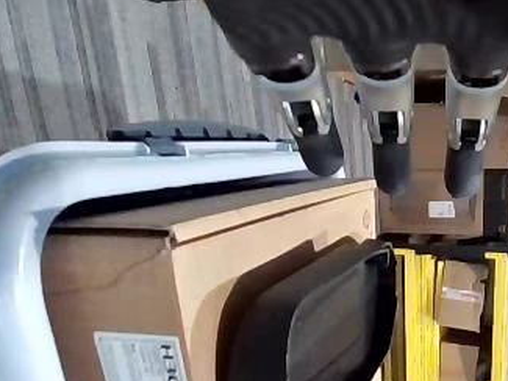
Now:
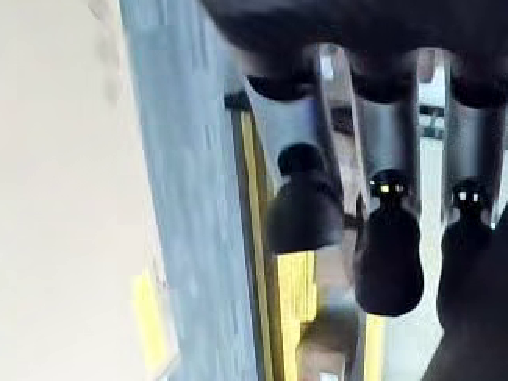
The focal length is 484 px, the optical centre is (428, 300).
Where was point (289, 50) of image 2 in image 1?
on the gripper
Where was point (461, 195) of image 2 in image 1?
moved
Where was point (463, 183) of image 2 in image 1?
moved
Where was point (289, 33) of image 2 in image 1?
on the gripper
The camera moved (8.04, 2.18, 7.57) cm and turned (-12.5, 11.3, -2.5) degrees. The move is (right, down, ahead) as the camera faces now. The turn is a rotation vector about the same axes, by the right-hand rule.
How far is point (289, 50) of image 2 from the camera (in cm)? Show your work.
In image 1: it moves with the camera, so can't triangulate
Estimated depth ≈ 8.0 cm
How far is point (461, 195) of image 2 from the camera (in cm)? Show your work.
In image 1: it moved, so can't triangulate
Estimated depth ≈ 13.3 cm
